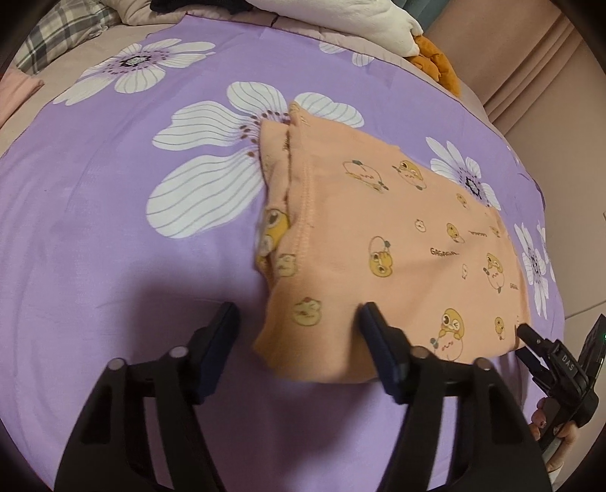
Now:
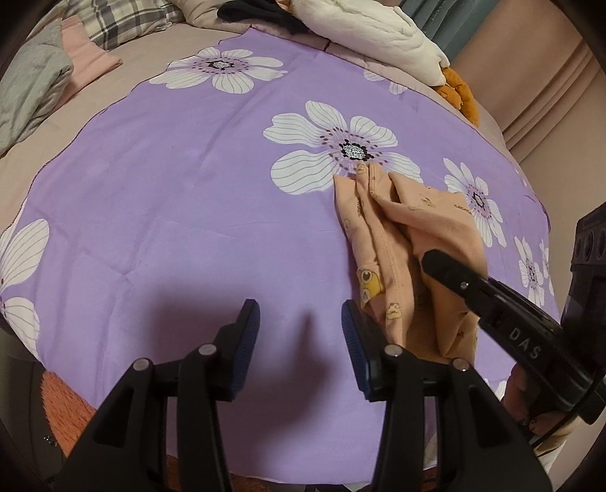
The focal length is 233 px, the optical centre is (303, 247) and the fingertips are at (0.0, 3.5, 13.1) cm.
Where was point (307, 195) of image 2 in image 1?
[198, 237]
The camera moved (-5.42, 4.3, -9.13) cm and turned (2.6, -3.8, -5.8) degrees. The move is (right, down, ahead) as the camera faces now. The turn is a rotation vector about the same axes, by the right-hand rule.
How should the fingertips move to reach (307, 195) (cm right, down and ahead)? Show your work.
Same point in image 1: (198, 237)
Lens distortion: small
Without the rotation = (198, 237) rotated by (-2.6, 3.8, 5.8) degrees = (217, 238)
Shift in x = 217 - 307 = -90 px
Pixels from centre = 217 - 303 = -86 px
Depth = (focal length * move right - pixels from centre * move ahead) / shift = (233 * (-5.42) - (-86) * (-9.13)) / (-90) = (-1262.86 - 785.18) / (-90) = -2048.04 / (-90) = 22.8 cm
Right of the camera = (x - centre x) * depth / focal length = (307 - 303) * 22.8 / 233 = 0.4 cm
Down from the camera = (y - centre y) * depth / focal length = (195 - 247) * 22.8 / 233 = -5.1 cm
Offset = (right, down, depth) - fingertips = (0.4, -5.1, 22.8) - (0.0, 3.5, 13.1) = (0.4, -8.6, 9.7) cm
Between the fingers? no
